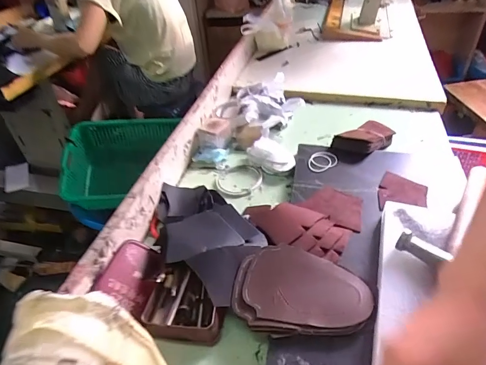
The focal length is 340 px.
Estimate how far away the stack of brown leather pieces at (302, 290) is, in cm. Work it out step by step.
Endpoints: (235, 276), (370, 316)
True size ≈ 18.2 cm
Apparent size = sqrt((370 - 235)^2 + (316 - 276)^2) = 141 px
Distance = focal length * true size / apparent size = 340 * 18.2 / 141 = 43.9 cm
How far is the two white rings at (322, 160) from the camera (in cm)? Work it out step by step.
Endpoints: (307, 162), (337, 161)
True size ≈ 5.9 cm
Apparent size = sqrt((337 - 307)^2 + (162 - 161)^2) = 30 px
Distance = focal length * true size / apparent size = 340 * 5.9 / 30 = 66.9 cm
